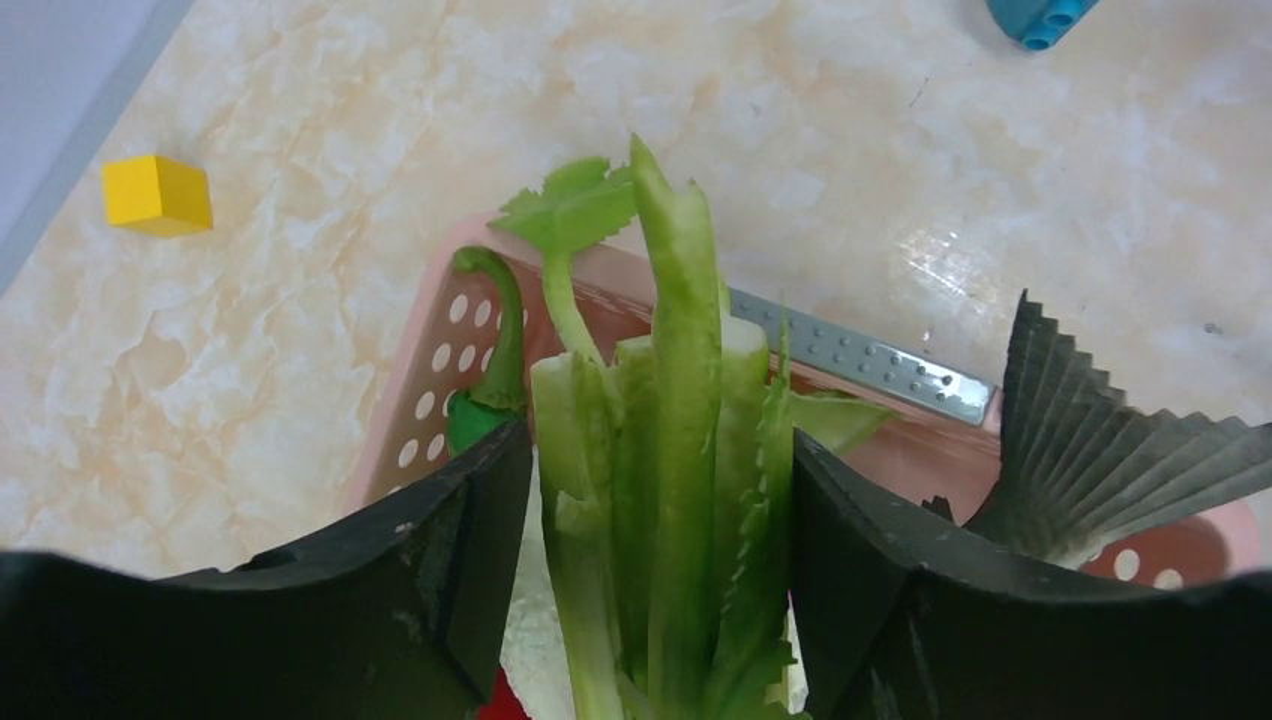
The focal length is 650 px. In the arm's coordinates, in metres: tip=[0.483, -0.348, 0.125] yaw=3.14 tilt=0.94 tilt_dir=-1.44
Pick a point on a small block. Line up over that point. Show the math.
Small block: at (152, 186)
Where the gripper would land: (646, 444)
Error right in the image ≈ -0.210 m
Error up in the image ≈ 0.093 m
Image right, in the arm's axes = (cos(yaw), sin(yaw)) = (cos(3.14), sin(3.14)) = (-1.000, 0.002)
Image up, in the arm's axes = (-sin(yaw), cos(yaw)) = (-0.002, -1.000)
Move = error right × image right + error up × image up = -0.210 × (-1.000, 0.002) + 0.093 × (-0.002, -1.000) = (0.210, -0.093) m
Goal = tip + move = (0.483, -0.348) + (0.210, -0.093) = (0.693, -0.441) m
Distance to move = √(0.210² + (-0.093)²) = 0.230 m
Lined up before moving (within 0.02 m)? 0.230 ≥ 0.02, so no
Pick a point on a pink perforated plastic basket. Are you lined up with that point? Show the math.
Pink perforated plastic basket: at (929, 456)
Where the gripper would land: (646, 444)
Error right in the image ≈ 0.085 m
Error up in the image ≈ -0.011 m
Image right, in the arm's axes = (cos(yaw), sin(yaw)) = (cos(3.14), sin(3.14)) = (-1.000, 0.002)
Image up, in the arm's axes = (-sin(yaw), cos(yaw)) = (-0.002, -1.000)
Move = error right × image right + error up × image up = 0.085 × (-1.000, 0.002) + (-0.011) × (-0.002, -1.000) = (-0.085, 0.011) m
Goal = tip + move = (0.483, -0.348) + (-0.085, 0.011) = (0.398, -0.337) m
Distance to move = √((-0.085)² + 0.011²) = 0.086 m
Lined up (within 0.02 m)? 0.086 ≥ 0.02, so no
